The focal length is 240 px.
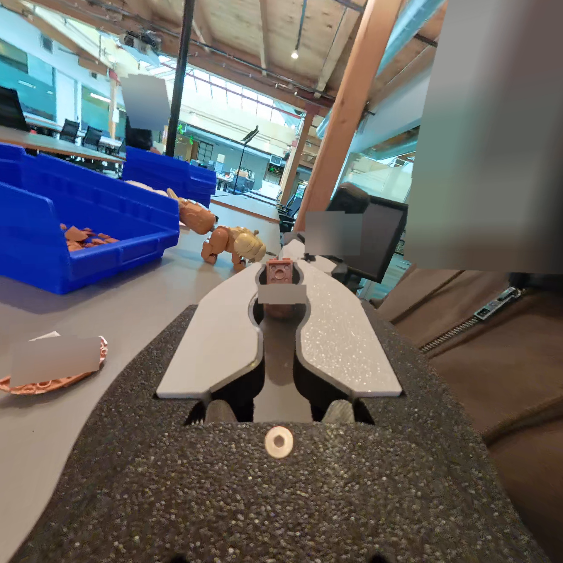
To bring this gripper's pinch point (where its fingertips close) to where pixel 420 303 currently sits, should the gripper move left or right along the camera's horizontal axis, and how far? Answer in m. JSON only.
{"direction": "right", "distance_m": 0.150}

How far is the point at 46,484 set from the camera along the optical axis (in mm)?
120

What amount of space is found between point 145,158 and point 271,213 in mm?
1383

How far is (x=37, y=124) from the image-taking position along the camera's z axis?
379.9 centimetres

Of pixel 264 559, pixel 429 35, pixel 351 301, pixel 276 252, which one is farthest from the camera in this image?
pixel 429 35

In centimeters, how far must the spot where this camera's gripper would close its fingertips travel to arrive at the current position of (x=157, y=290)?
24.2

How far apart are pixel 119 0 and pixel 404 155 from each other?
6.135 m

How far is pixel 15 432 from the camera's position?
135 mm

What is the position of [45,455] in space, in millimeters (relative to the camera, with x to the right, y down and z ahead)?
(-130, 96, 130)

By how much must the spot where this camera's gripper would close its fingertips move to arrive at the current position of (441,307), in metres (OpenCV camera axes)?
(0.158, 0.035, 0.088)

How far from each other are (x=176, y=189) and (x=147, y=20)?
615.5 centimetres

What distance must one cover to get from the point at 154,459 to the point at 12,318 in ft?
0.850

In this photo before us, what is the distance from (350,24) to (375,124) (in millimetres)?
1951

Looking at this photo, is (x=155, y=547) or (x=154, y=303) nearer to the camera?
(x=155, y=547)

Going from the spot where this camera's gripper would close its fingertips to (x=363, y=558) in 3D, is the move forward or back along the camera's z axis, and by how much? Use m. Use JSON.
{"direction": "back", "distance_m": 0.108}

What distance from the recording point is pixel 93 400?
16.4cm

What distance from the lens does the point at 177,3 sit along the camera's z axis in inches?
160.74

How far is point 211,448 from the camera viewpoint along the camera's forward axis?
49mm

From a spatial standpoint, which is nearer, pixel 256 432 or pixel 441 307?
pixel 256 432

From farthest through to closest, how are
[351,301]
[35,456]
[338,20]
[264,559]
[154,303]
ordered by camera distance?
[338,20] > [154,303] > [35,456] > [351,301] > [264,559]

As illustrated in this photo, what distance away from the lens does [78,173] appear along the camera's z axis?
0.398 metres

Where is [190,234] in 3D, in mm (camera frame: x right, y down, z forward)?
(-234, -121, 606)

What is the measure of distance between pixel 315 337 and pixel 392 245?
0.944m

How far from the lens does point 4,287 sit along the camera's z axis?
9.26 inches

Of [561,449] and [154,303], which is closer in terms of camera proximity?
[561,449]

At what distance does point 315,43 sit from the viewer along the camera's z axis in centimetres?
411.6

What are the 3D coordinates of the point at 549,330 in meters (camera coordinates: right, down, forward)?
(0.172, 0.031, 0.152)
